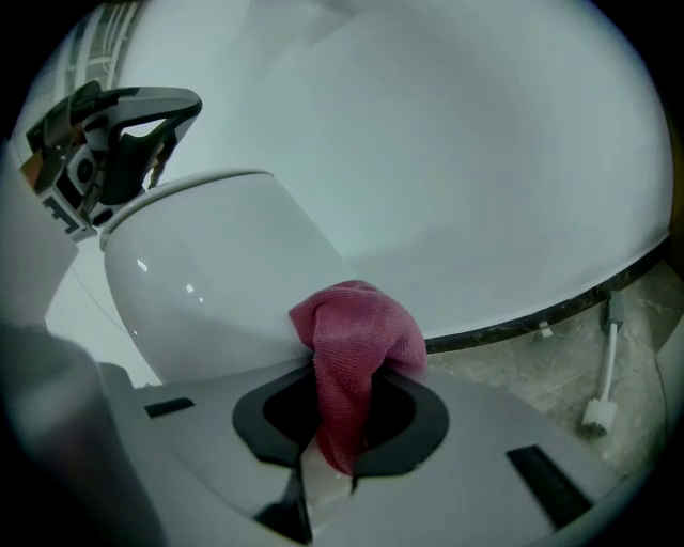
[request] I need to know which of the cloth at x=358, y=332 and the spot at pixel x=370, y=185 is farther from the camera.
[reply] the spot at pixel x=370, y=185
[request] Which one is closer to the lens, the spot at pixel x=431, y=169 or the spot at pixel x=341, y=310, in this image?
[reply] the spot at pixel x=341, y=310
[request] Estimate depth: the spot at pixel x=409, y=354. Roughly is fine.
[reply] 9 centimetres
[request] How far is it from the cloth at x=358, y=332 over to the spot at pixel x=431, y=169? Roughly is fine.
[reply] 27 centimetres
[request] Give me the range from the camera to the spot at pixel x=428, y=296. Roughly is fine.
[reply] 35 centimetres
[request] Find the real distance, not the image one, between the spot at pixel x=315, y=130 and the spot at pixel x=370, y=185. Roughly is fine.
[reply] 14 centimetres
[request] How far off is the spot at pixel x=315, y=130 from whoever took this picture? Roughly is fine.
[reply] 22 centimetres
